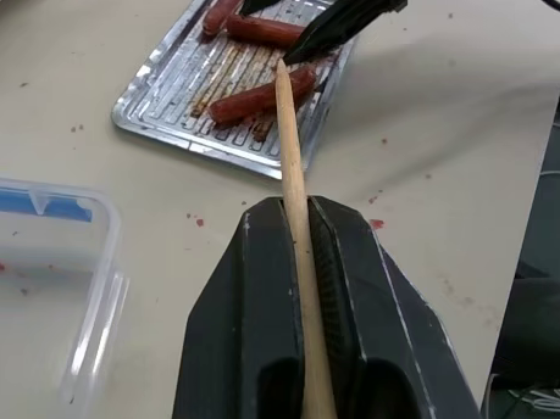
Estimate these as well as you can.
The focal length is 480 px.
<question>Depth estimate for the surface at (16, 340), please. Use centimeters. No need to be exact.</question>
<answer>Close to 24 cm.</answer>
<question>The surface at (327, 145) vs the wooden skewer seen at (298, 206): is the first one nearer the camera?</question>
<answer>No</answer>
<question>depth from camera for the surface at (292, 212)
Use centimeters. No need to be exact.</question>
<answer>The camera is 9 cm from the surface at (292, 212).</answer>
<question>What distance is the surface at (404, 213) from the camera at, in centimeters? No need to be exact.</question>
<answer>The surface at (404, 213) sits about 31 cm away.</answer>
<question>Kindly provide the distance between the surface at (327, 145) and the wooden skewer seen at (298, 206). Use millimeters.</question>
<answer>My estimate is 241 mm.</answer>
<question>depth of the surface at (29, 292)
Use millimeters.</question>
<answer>The depth is 250 mm.</answer>
